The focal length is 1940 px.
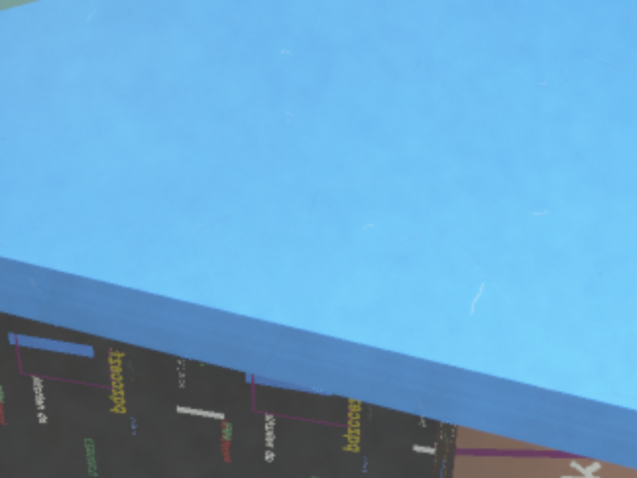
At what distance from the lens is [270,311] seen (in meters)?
0.310

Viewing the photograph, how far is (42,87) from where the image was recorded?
347 millimetres

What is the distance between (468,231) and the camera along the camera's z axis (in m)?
0.323

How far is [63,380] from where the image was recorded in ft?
1.484

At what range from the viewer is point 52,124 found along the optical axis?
34.0cm

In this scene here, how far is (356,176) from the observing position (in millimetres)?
332

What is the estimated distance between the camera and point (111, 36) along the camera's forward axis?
35.7 centimetres

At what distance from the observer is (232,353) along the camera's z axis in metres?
0.317
